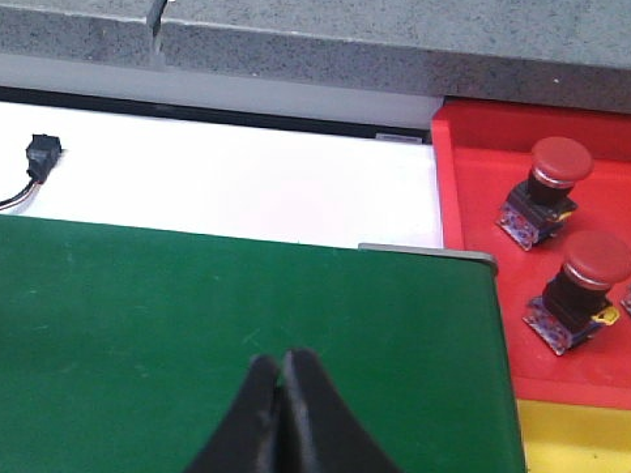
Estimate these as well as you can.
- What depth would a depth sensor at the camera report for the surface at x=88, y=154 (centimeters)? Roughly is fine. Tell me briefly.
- It's about 49 cm away.
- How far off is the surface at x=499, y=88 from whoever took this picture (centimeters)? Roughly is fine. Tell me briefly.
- The depth is 48 cm.
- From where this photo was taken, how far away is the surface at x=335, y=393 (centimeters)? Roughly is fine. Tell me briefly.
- It's 10 cm away.
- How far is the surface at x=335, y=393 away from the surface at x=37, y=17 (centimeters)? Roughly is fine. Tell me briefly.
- About 44 cm apart.
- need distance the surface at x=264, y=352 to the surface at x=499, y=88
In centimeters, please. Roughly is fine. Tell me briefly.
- approx 28 cm
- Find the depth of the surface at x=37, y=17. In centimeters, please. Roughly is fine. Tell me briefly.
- The depth is 45 cm.
